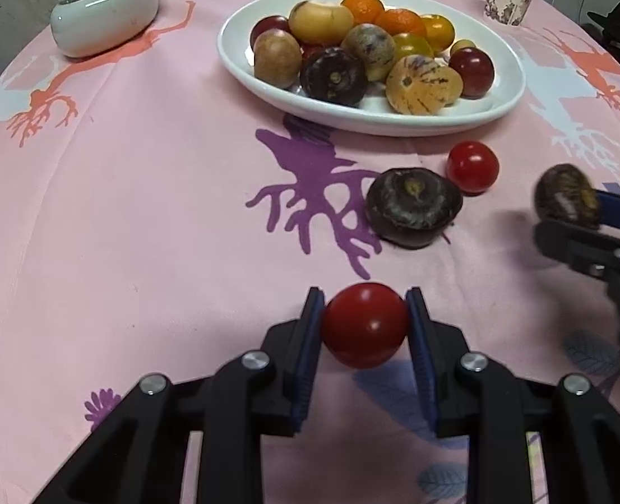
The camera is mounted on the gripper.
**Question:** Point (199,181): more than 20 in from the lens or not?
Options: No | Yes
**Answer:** No

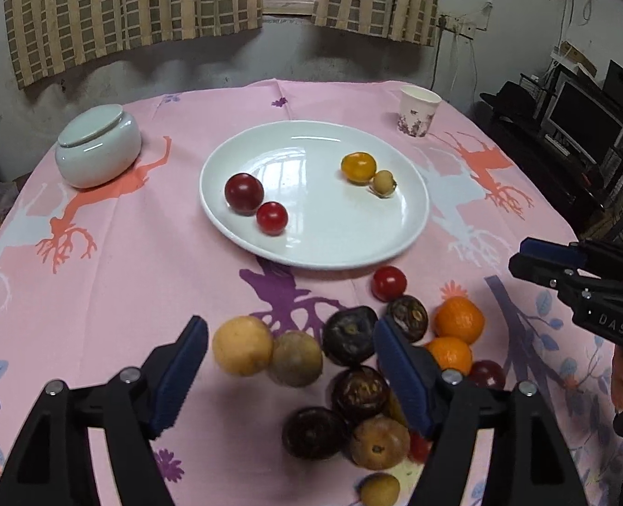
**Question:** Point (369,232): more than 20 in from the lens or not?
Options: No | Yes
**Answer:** No

